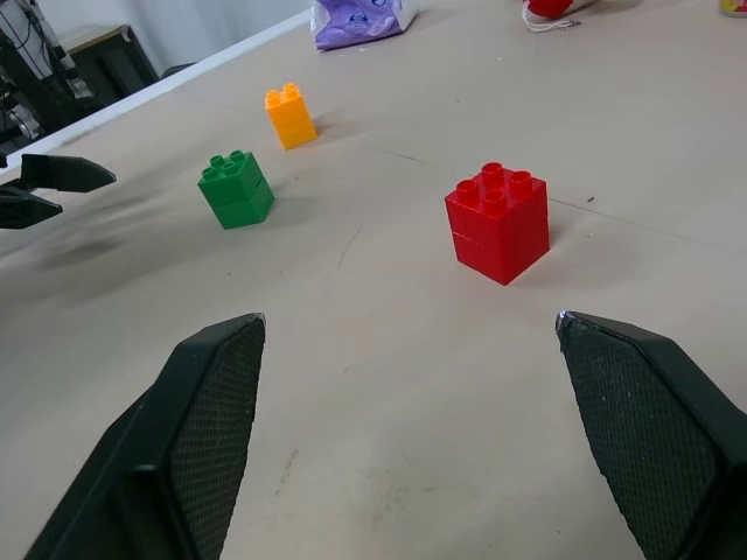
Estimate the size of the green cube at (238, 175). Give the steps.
Real size ≈ 4.0 cm
Edge pixels: (199, 186), (261, 170)
Apparent size = √((261 - 199)² + (186 - 170)²) = 64 px
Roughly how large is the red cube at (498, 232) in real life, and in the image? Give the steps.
Real size ≈ 5.0 cm
Edge pixels: (494, 162), (501, 282)
Apparent size = √((501 - 494)² + (282 - 162)²) = 120 px
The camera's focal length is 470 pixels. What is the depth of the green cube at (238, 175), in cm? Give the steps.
Depth = focal length × real size / apparent size = 470 × 4.0 / 64 = 29.4 cm
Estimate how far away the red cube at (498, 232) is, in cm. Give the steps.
Depth = focal length × real size / apparent size = 470 × 5.0 / 120 = 19.6 cm
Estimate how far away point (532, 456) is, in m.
0.135
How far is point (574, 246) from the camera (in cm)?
19.8
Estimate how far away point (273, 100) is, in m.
0.365
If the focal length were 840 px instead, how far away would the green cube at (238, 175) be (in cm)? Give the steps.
Depth = focal length × real size / apparent size = 840 × 4.0 / 64 = 52.5 cm
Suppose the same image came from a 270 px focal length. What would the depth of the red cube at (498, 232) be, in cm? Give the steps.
Depth = focal length × real size / apparent size = 270 × 5.0 / 120 = 11.2 cm
